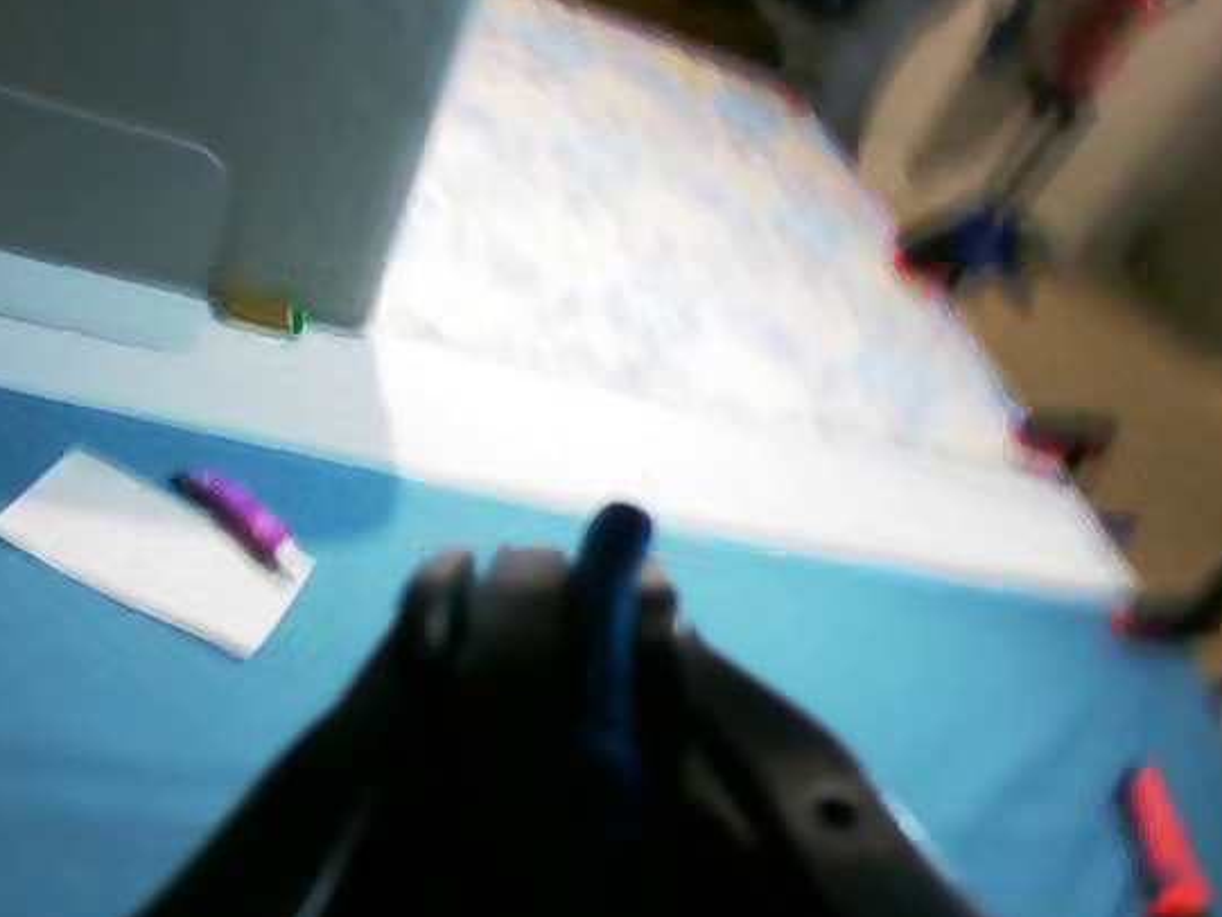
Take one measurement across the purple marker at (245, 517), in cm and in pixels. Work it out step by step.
Actual span ≈ 6.5 cm
Edges: (193, 473), (286, 552)
Span in the image = √((286 - 193)² + (552 - 473)²) = 122 px
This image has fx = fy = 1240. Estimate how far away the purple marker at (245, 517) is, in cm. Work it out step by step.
Distance from the camera = focal length · actual span / span in the image = 1240 · 6.5 / 122 = 66.1 cm
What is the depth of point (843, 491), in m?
0.908
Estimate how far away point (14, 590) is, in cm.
55.0
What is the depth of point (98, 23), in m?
0.622
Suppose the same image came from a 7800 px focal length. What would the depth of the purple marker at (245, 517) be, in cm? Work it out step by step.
Distance from the camera = focal length · actual span / span in the image = 7800 · 6.5 / 122 = 415.6 cm
